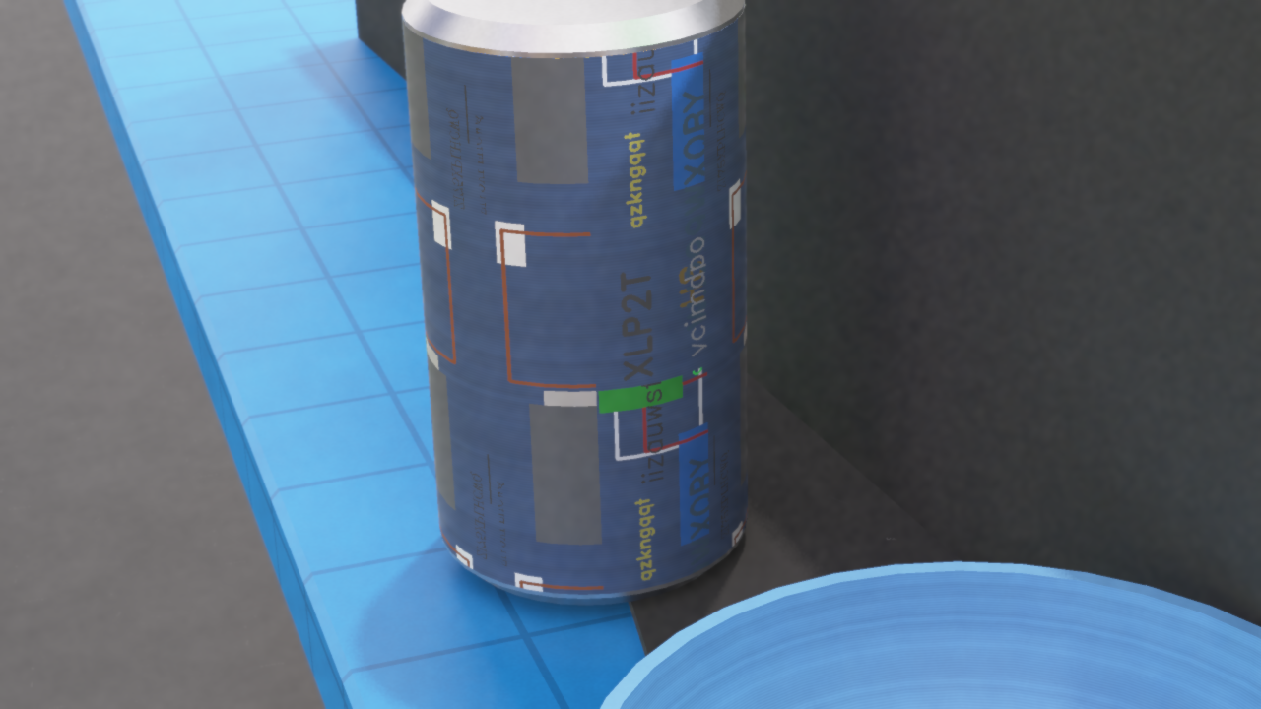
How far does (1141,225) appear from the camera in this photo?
371 mm

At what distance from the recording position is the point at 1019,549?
16.95 inches

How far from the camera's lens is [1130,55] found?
14.34 inches

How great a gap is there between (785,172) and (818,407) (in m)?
0.055

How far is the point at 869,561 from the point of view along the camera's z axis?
0.455 meters

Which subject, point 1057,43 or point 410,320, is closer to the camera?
point 1057,43

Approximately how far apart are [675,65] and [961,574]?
0.105 metres

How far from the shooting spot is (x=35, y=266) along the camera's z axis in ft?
9.817

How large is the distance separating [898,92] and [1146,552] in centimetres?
11.0

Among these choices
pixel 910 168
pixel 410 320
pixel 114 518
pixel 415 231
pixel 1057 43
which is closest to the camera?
pixel 1057 43

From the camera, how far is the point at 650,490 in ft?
1.407

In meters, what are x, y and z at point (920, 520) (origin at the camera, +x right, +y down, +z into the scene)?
(0.063, 0.036, 0.468)

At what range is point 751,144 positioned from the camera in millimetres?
511

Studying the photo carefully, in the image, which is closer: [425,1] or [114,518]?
[425,1]

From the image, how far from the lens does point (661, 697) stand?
35.1 cm

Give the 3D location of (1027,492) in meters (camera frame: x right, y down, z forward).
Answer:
(0.077, 0.027, 0.423)
